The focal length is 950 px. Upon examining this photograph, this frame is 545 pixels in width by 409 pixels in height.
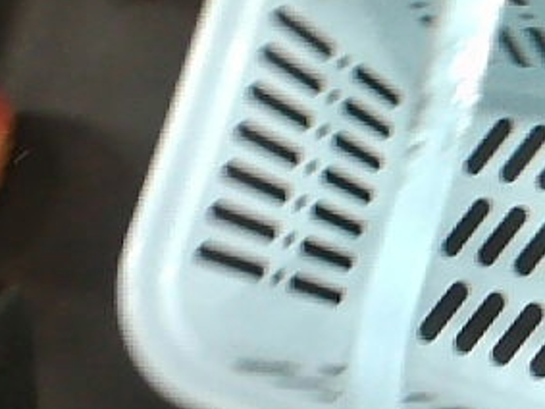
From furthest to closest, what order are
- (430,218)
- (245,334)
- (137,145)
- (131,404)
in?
1. (137,145)
2. (131,404)
3. (245,334)
4. (430,218)

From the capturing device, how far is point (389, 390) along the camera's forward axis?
18.3cm

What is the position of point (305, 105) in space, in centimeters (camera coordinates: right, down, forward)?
(1.3, -4.0, 38.5)

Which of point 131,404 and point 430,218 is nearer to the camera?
point 430,218

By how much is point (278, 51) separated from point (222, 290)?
92mm

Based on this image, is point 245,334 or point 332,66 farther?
point 332,66

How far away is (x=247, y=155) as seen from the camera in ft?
1.186

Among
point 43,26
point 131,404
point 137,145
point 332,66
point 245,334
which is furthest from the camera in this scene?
point 43,26

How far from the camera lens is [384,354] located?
0.594 feet

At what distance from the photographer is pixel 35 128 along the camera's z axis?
58.5 cm

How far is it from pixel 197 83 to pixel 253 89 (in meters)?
0.043

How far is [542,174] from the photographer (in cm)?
41.6

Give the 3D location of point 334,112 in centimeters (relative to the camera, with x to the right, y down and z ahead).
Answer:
(2.6, -3.8, 40.1)

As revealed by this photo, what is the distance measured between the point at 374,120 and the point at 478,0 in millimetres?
258

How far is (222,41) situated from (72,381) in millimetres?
250

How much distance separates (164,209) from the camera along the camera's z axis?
33.8 centimetres

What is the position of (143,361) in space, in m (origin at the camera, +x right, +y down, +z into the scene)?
(-0.042, 0.051, 0.327)

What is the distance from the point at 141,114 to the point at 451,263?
208 millimetres

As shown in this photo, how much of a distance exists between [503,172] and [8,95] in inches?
12.74

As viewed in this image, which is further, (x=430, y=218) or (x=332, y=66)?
(x=332, y=66)

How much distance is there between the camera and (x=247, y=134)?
15.21 inches

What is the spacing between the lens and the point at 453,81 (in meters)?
0.180

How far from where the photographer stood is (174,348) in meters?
0.326
